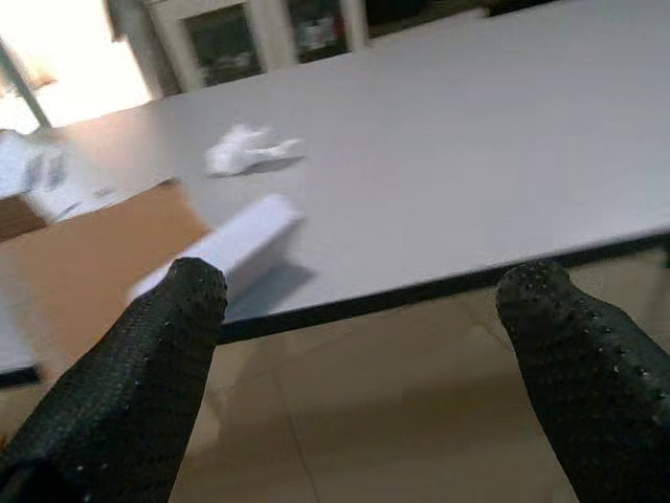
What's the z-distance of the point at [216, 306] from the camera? approximately 9 centimetres
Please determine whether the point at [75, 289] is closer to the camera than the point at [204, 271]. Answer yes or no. no
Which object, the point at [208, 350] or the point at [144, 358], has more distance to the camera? the point at [208, 350]
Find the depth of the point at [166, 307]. approximately 7 centimetres
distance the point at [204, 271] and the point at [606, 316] approximately 8 centimetres
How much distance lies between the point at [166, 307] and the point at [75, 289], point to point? approximately 24 centimetres
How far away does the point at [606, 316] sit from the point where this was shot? approximately 7 centimetres
